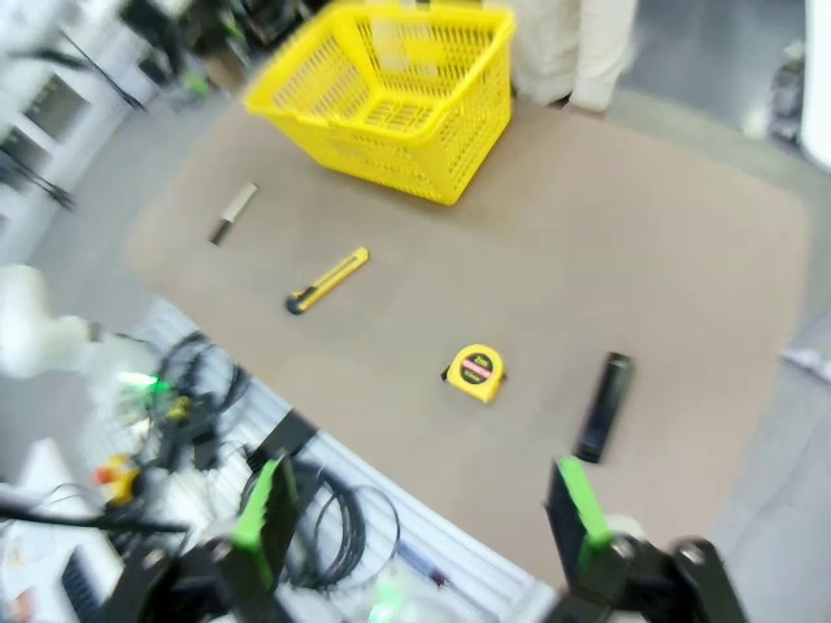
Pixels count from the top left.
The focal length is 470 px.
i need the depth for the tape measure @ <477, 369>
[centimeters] 53.8
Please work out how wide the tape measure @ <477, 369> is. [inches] 2.4
